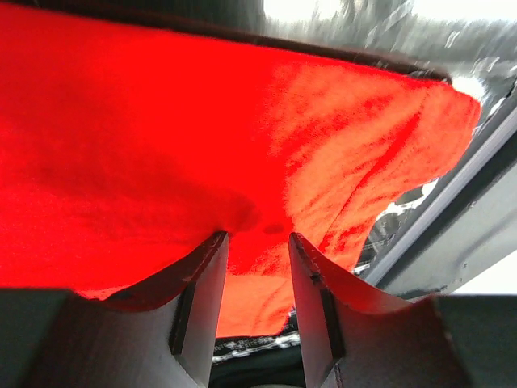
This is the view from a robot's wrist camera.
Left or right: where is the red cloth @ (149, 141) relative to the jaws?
Should be left.
